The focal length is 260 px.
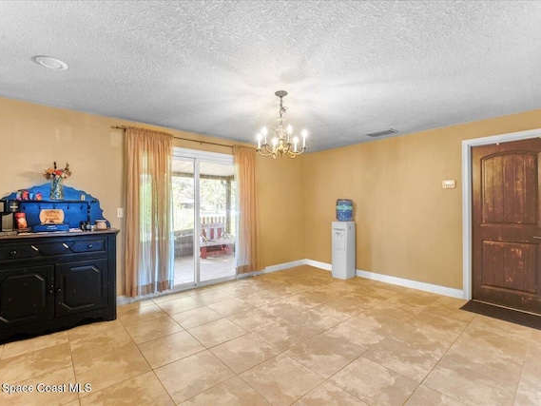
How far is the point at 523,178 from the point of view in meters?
3.44

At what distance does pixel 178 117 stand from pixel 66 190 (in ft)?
5.61

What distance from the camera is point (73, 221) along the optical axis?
3.39 m

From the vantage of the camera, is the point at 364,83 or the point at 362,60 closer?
the point at 362,60

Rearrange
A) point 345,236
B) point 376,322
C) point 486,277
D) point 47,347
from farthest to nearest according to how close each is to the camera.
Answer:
point 345,236
point 486,277
point 376,322
point 47,347

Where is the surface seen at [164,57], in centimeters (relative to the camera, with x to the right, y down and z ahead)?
(-88, -120, 216)

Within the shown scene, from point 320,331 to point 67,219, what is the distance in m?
3.43

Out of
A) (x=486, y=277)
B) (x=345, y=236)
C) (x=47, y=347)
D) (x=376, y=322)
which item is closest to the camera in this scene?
(x=47, y=347)

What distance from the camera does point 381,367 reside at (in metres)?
2.31

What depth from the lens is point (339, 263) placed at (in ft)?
16.6

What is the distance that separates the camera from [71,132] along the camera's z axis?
11.1 ft

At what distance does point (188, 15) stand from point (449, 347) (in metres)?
3.61

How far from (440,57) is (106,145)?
398 cm

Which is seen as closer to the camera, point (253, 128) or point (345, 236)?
point (253, 128)

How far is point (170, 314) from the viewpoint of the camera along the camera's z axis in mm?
3391

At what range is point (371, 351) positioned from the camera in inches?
101

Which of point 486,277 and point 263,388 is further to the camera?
point 486,277

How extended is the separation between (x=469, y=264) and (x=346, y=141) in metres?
2.77

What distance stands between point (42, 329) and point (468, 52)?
15.8ft

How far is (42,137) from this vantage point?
3.20 m

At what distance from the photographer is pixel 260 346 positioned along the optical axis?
262 cm

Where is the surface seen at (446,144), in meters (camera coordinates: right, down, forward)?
(2.70, -0.90, 4.07)

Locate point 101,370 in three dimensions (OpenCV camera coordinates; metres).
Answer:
(-1.44, 1.43, 2.22)
